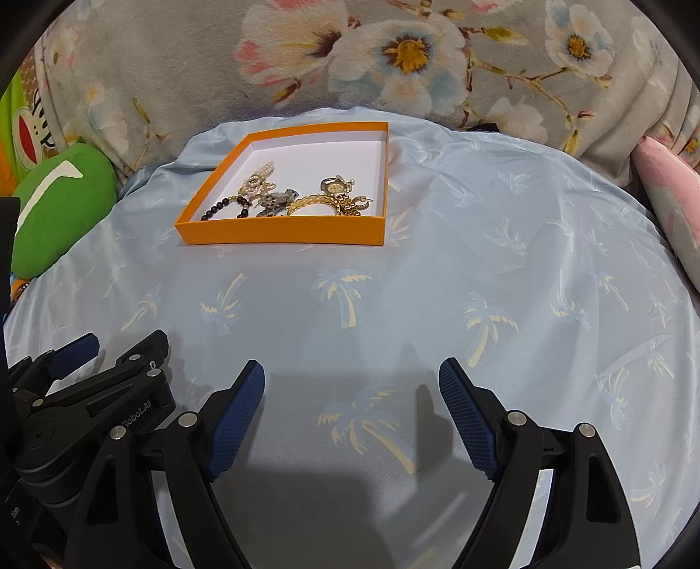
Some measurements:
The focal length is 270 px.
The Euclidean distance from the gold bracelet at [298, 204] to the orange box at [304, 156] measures 11.3 cm.
